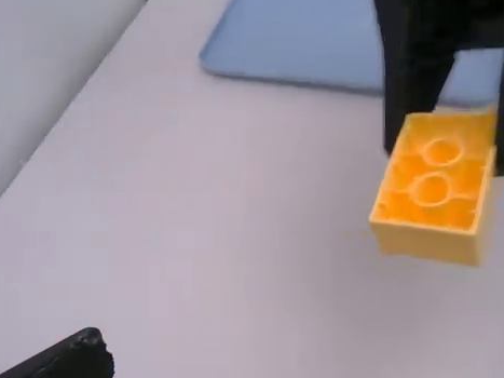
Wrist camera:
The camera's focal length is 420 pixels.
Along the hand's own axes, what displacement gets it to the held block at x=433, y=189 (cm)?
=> 3.9 cm to the right, 1.7 cm up, 5.1 cm forward.
